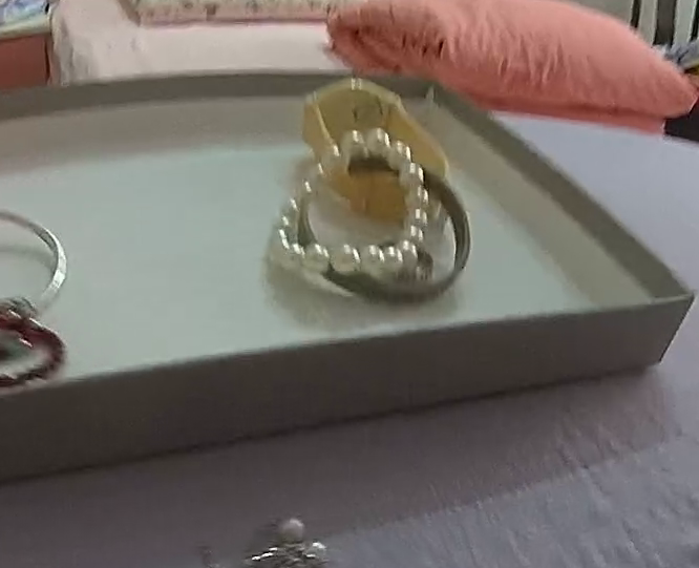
Give me the range from the camera to pixel (381, 55). Give it in inches. Round it. Format: JSON
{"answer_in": 54}
Pixel (512, 111) is it farther from camera than pixel (185, 258)? Format: JSON
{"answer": true}
Compute the depth of pixel (86, 120) in camera coordinates. Give it in inches. Round it. Format: JSON
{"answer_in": 12}
Roughly how far is pixel (185, 258) from pixel (221, 516) in the actual scene, in inches? Round it. Format: JSON
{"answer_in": 4}
Estimate the camera's range to pixel (12, 383). Give it in inches. Round it. Format: JSON
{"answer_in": 7}
If I'm looking through this camera, how far away is pixel (221, 516), in inches? Round it. Format: JSON
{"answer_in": 6}
Is the gap between the camera and pixel (470, 40) smaller than 22 inches? Format: JSON
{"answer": false}
